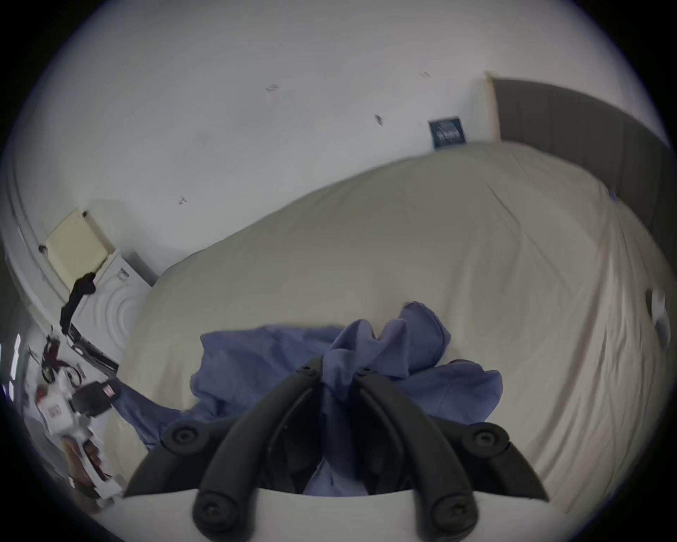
Prompt: Which lies at the greater depth: the surface at (254, 299) or the surface at (464, 131)?
Response: the surface at (464, 131)

Prompt: Work out how far the surface at (224, 328) is from the camera's viewpoint.
Response: around 39.1 centimeters

Prompt: Distance from the surface at (180, 161) to the surface at (254, 299)?
Response: around 80.1 centimeters

